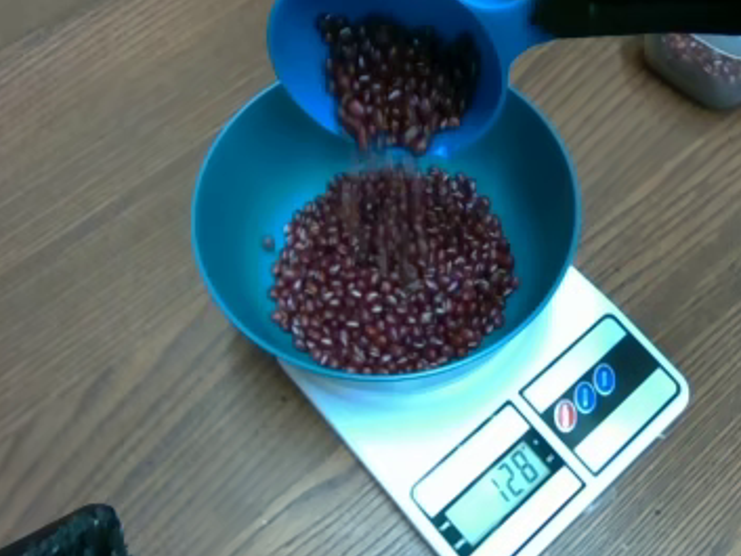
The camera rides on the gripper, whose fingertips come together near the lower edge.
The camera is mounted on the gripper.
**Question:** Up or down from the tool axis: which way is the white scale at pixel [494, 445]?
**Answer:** down

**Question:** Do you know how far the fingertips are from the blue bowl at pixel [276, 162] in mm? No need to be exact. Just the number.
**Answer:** 283

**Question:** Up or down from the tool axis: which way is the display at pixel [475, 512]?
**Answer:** down

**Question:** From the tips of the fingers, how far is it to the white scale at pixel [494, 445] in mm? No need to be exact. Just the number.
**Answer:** 240

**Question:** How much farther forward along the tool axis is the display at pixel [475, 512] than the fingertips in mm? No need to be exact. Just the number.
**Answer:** 174

